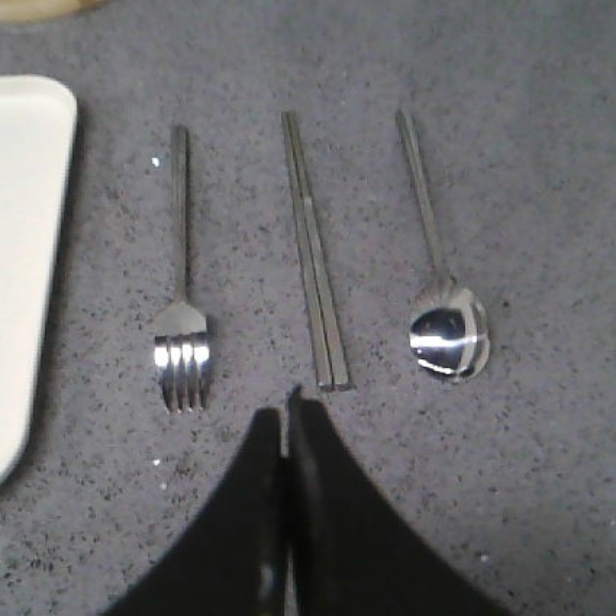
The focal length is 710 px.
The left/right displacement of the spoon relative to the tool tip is 75 mm to the right.
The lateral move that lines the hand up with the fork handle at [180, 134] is 61 mm to the left.
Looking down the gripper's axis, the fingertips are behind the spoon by 196 mm.
